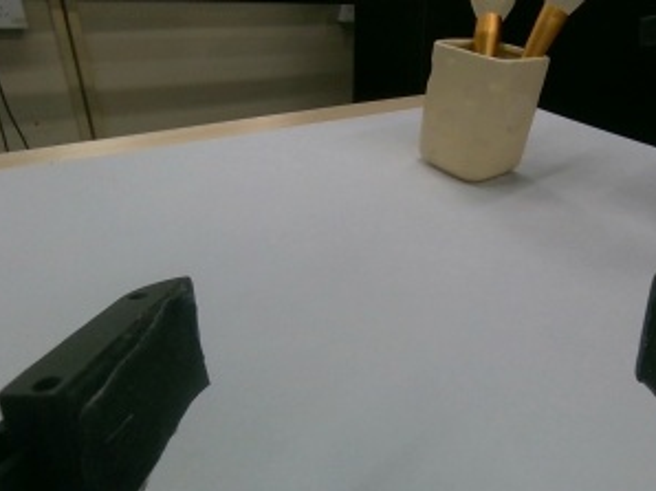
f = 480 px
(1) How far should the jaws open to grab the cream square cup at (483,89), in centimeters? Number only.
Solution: 10
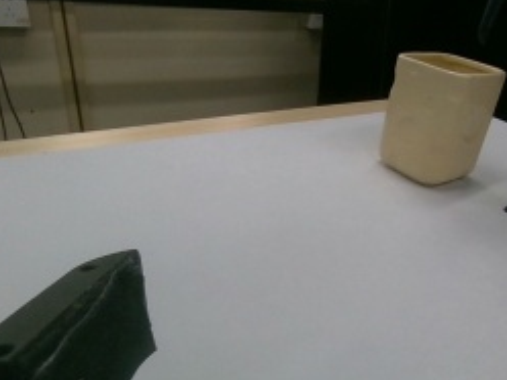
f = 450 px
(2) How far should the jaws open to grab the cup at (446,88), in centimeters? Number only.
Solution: 9
